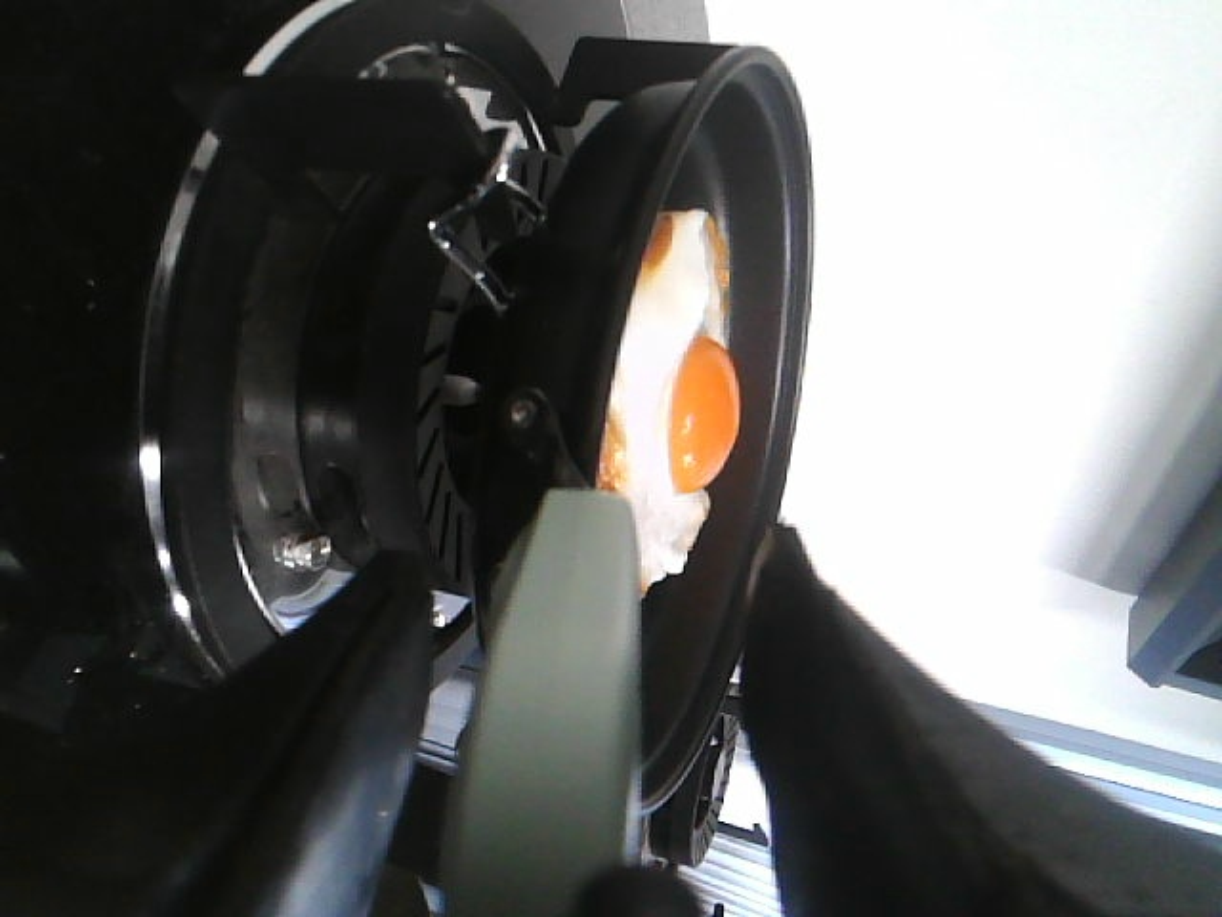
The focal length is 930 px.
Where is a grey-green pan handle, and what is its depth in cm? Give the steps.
Pixel: (554, 707)
Endpoints: (472, 701), (638, 703)
Size in pixels = sqrt((638 - 472)^2 + (703 - 701)^2) = 166 px
Real size: about 1.4 cm
Depth = focal length * real size / size in pixels = 930 * 1.4 / 166 = 7.8 cm
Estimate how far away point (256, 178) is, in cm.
16.7
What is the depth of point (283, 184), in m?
0.17
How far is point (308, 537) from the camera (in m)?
0.20
